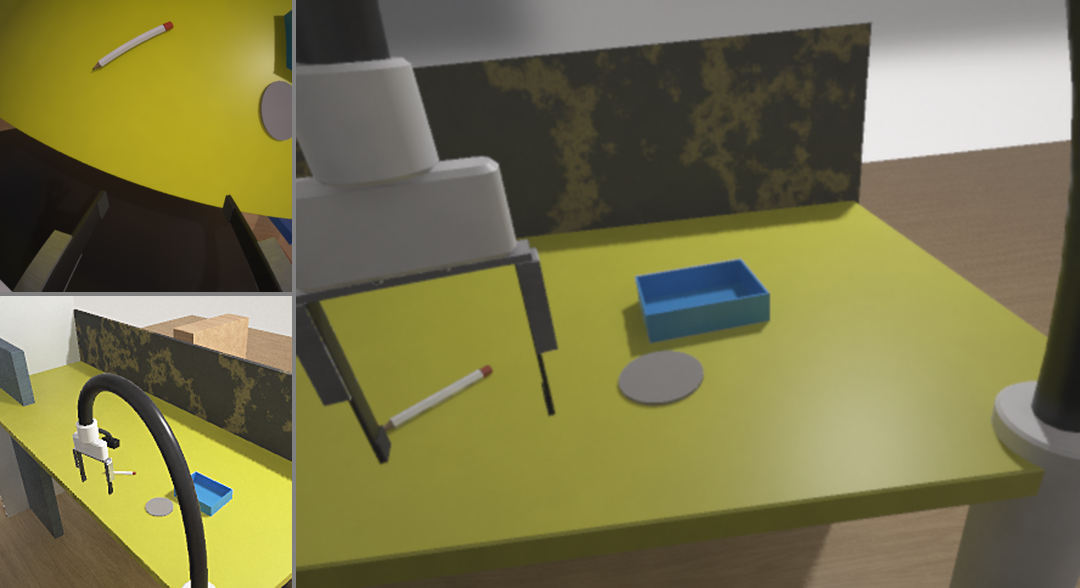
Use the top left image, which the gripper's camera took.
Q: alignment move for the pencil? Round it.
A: That's 4 centimetres left and 16 centimetres up.
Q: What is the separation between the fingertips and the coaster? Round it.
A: It measures 19 centimetres.
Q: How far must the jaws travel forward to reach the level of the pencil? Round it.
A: The pencil: 8 centimetres.
